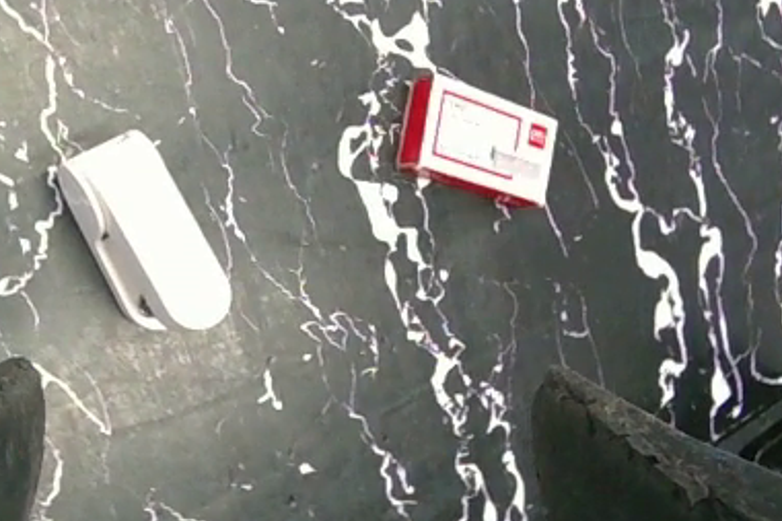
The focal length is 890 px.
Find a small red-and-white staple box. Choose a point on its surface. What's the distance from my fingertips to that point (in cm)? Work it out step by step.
Where the fingertips would meet: pixel (284, 382), depth ≈ 14.9 cm
Small red-and-white staple box: pixel (476, 143), depth ≈ 35.7 cm
Ahead = object depth - fingertip depth = 35.7 - 14.9 = 20.8 cm
Right of the fingertips ≈ 7.4 cm
Down from the fingertips ≈ -7.1 cm
Distance = √(ahead² + right² + down²) = √(20.8² + 7.4² + (-7.1)²) = 23.2 cm
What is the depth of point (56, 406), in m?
0.293
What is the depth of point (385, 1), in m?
0.351
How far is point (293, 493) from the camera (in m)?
0.340
